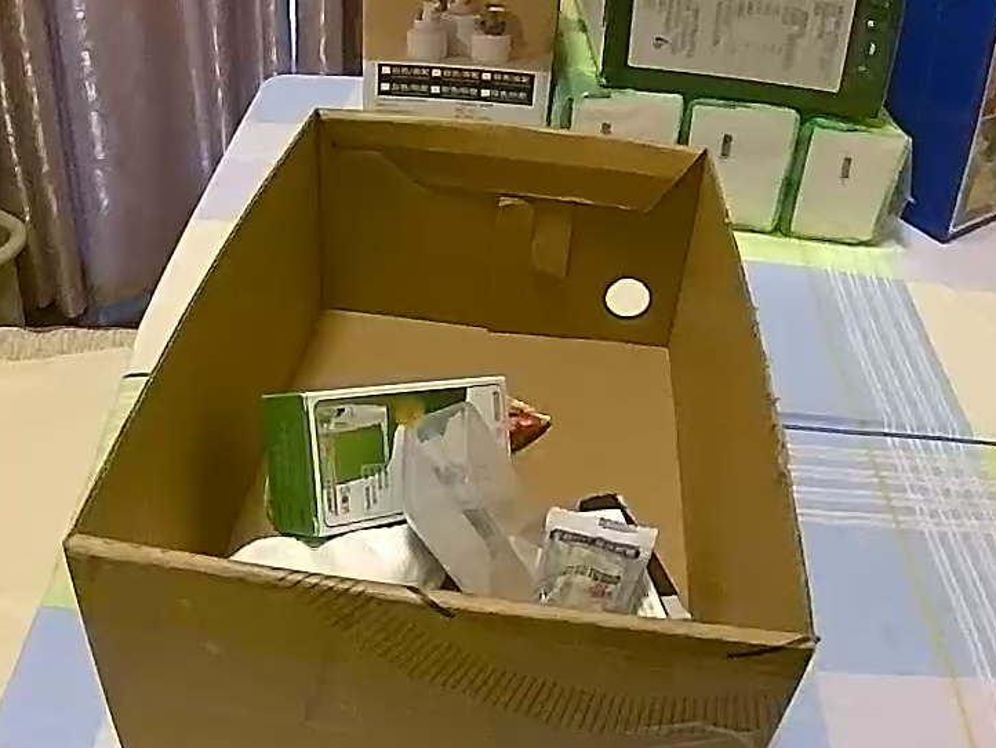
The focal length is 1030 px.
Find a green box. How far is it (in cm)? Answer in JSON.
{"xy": [326, 440], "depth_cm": 39.9}
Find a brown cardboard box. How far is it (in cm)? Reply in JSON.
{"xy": [395, 247], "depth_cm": 57.2}
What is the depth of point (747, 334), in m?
0.382
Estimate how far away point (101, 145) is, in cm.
174.7
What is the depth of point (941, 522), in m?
0.489
